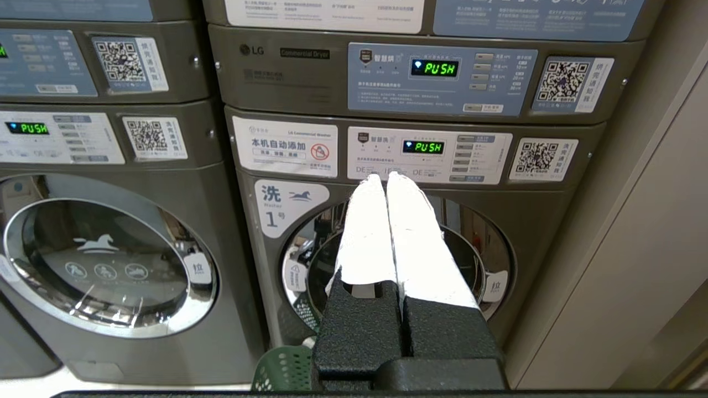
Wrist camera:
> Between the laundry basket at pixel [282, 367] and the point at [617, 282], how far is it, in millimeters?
It's about 884 mm.
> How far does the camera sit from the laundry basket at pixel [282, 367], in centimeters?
Roughly 103.4 cm from the viewpoint.
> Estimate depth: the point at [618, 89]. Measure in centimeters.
Looks like 57.4 cm.
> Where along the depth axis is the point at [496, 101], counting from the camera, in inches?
I'd estimate 22.5 in.
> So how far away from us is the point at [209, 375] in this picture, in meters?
Close to 1.163 m.
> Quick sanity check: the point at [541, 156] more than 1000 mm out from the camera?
No
